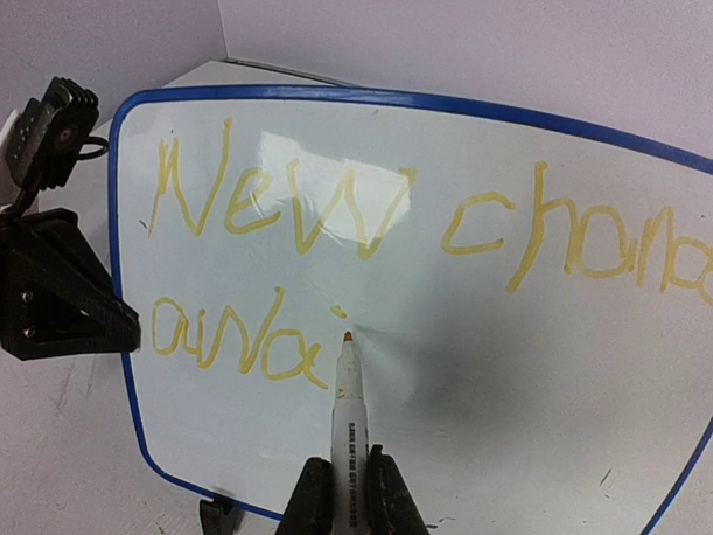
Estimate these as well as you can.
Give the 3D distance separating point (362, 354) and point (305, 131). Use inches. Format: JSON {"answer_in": 3.3}
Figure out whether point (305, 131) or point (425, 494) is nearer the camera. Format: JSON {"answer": "point (305, 131)"}
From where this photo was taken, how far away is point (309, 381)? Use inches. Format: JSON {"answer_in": 6.3}
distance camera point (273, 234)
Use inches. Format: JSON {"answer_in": 5.7}
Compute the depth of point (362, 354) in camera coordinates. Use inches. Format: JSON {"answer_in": 5.9}
